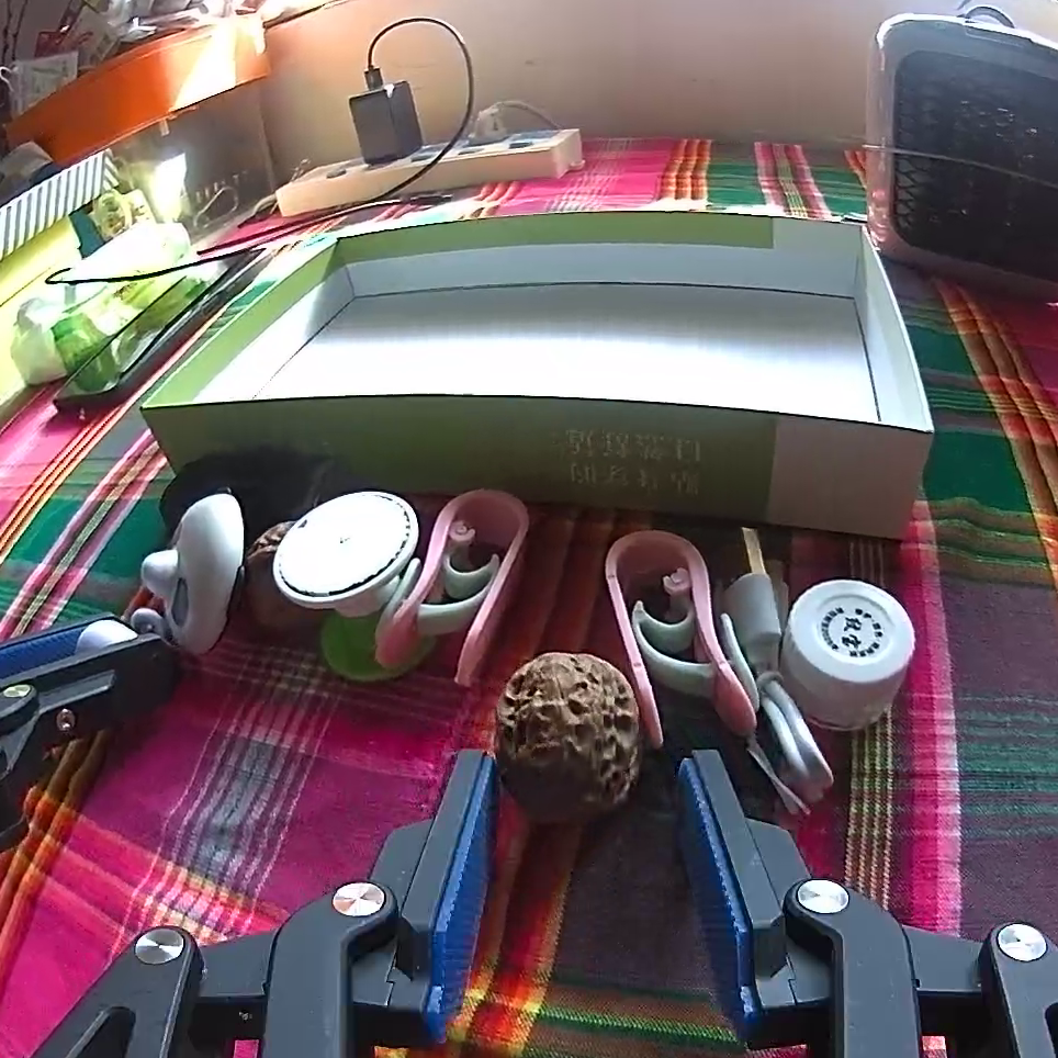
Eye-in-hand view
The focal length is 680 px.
Q: Measuring sideways from the white lid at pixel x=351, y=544, which edge of the frame, left or right, could a ruler reach in the shortest distance?
A. right
B. left
A: B
Q: If the walnut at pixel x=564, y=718 should be pushed away from the white lid, do the fingers go on its left or right side in the camera image?
A. left
B. right
A: A
Q: Consider two claims. First: the walnut is farther from the lens than the power strip. Second: the power strip is farther from the lens than the walnut. Which one is wrong, the first claim or the second claim?
A. the second claim
B. the first claim
A: B
